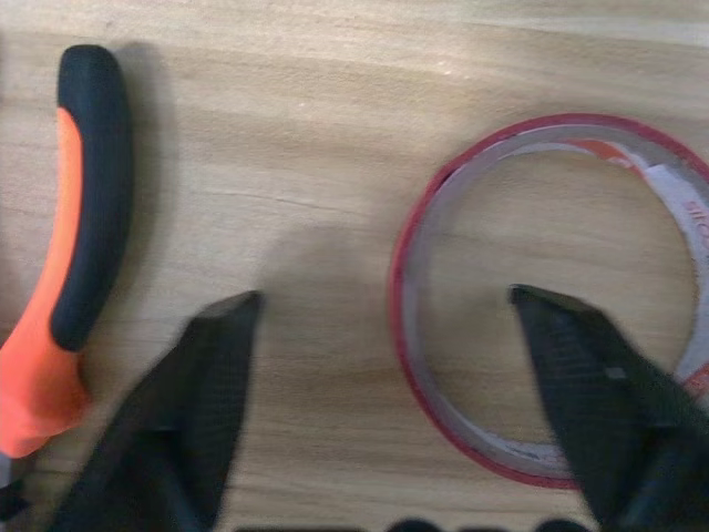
What's the camera's distance to the thin red tape at <409, 246>, in centimeters? Approximately 10.6 centimetres.
dist the thin red tape at <409, 246> to the surface at <406, 356>, in centimeters? It comes to 2.6 centimetres.
So is the surface at <252, 82> further from the camera than 5 centimetres, would you say? Yes or no? Yes
Estimate the camera's range to the surface at <250, 111>. Use centimeters. Somewhere near 10.6 centimetres.
